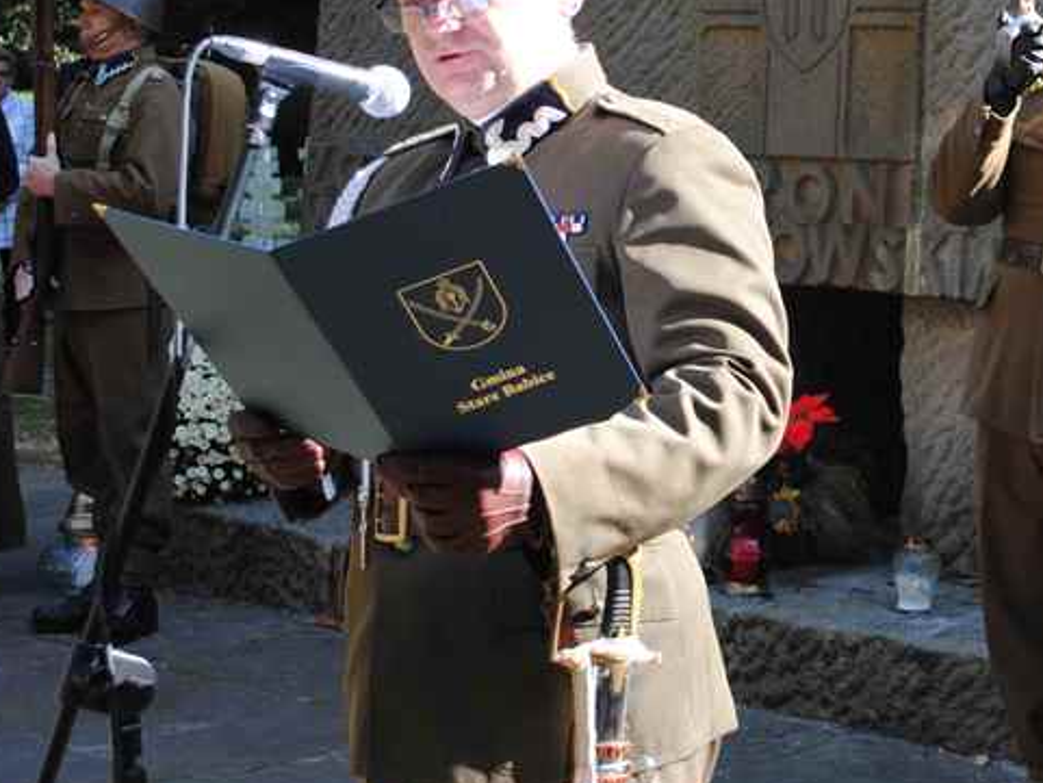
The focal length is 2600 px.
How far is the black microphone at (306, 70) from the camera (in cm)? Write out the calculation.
Edges: (203, 47), (411, 87)
Physical size across the view ≈ 26.3 cm
Size in pixels = √((411 - 203)² + (87 - 47)²) = 212 px
Distance from the camera = focal length × physical size / size in pixels = 2600 × 26.3 / 212 = 322.5 cm
